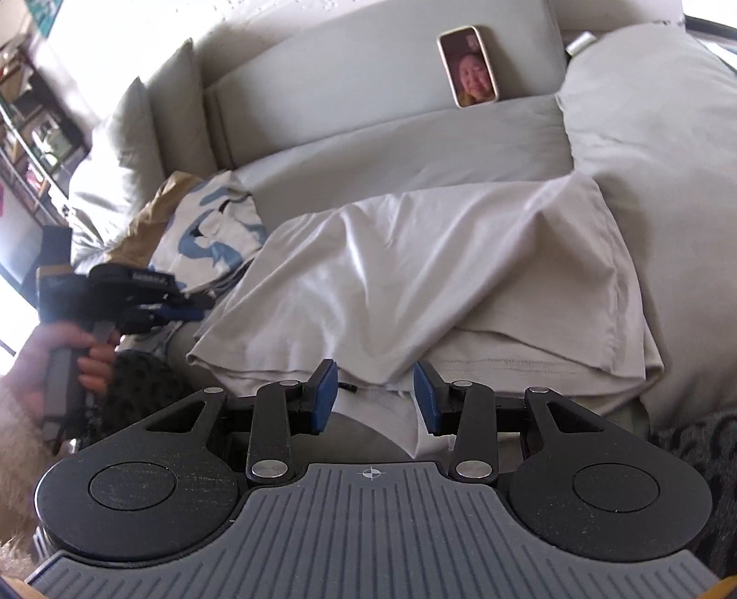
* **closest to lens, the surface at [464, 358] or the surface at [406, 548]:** the surface at [406, 548]
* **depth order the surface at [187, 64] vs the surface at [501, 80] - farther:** the surface at [187, 64]
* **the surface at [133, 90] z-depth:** 0.773 metres
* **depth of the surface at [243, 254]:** 0.479 metres
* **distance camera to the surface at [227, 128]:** 0.847 metres
